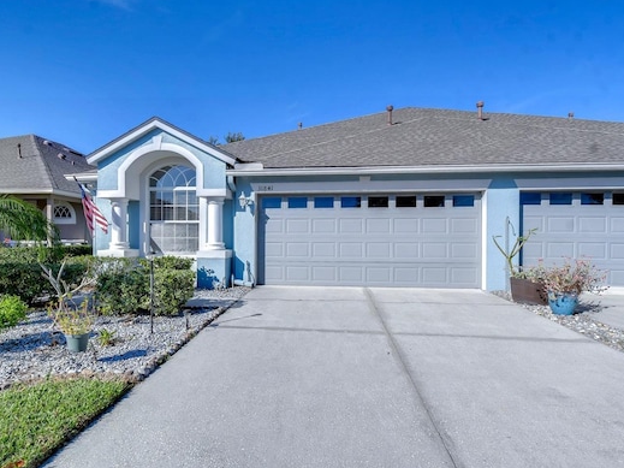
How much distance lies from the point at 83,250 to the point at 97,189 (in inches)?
196

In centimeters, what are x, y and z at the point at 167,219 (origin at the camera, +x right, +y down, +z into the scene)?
(-408, -42, 898)

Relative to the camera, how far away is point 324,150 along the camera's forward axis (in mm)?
9491

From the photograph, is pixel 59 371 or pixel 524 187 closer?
pixel 59 371

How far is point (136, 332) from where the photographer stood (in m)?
4.87

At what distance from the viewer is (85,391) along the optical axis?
3033 mm

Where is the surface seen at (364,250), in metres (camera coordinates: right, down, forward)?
(1.34, 0.42, 8.77)

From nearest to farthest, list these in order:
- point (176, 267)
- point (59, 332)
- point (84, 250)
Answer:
point (59, 332), point (176, 267), point (84, 250)

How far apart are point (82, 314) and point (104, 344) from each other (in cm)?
196

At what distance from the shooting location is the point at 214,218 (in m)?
8.30

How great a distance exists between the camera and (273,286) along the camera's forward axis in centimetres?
865

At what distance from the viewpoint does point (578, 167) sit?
8114 millimetres

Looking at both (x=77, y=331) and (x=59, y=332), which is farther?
(x=59, y=332)

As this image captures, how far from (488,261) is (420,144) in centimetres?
363

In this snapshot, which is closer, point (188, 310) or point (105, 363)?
point (105, 363)

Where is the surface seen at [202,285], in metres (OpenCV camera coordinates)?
(-2.82, 1.30, 8.27)

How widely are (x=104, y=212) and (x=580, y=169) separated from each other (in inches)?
471

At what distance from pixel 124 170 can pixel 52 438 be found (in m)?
7.34

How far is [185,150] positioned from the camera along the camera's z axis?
8.27m

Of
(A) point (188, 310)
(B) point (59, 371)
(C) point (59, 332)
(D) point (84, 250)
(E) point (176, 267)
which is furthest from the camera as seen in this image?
(D) point (84, 250)

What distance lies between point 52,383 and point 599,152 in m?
11.6

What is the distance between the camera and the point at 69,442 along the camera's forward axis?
244 centimetres

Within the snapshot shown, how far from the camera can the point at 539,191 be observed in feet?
27.9
